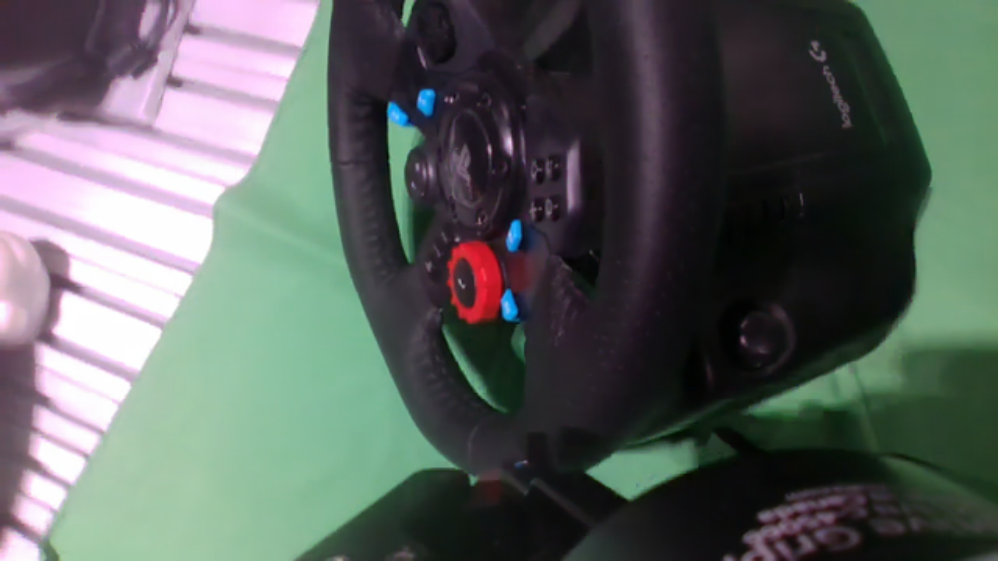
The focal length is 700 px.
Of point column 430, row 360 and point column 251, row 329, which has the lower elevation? point column 251, row 329
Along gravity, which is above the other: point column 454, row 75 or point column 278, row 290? point column 454, row 75
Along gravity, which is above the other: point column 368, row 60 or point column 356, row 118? point column 368, row 60
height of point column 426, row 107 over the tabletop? 6.5 inches
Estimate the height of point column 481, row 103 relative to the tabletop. 7.9 inches
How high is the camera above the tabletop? 17.6 inches
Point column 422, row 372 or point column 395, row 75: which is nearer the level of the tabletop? point column 422, row 372
